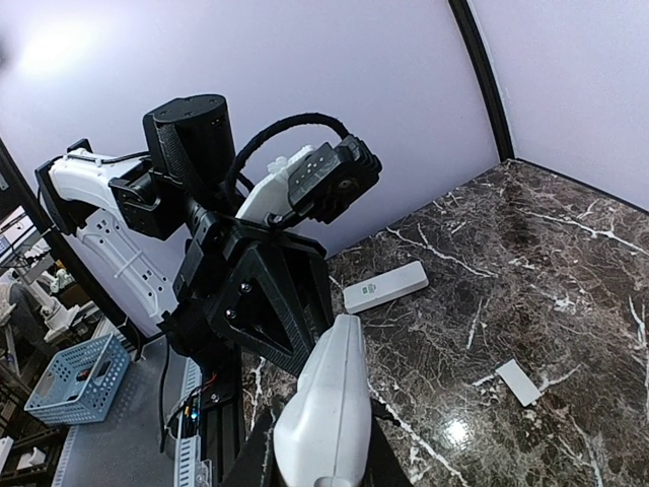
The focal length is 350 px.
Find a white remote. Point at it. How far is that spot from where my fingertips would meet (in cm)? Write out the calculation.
Where the fingertips would meet: pixel (315, 420), depth ≈ 9.4 cm
White remote: pixel (407, 279), depth ≈ 53.0 cm
Forward = object depth - fingertip depth = 53.0 - 9.4 = 43.6 cm
Right of the fingertips ≈ 14.4 cm
Down from the fingertips ≈ 0.3 cm
Straight-line distance = √(forward² + right² + down²) = √(43.6² + 14.4² + 0.3²) = 45.9 cm
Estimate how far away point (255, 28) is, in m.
0.550
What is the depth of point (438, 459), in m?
0.296
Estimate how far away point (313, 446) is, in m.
0.058
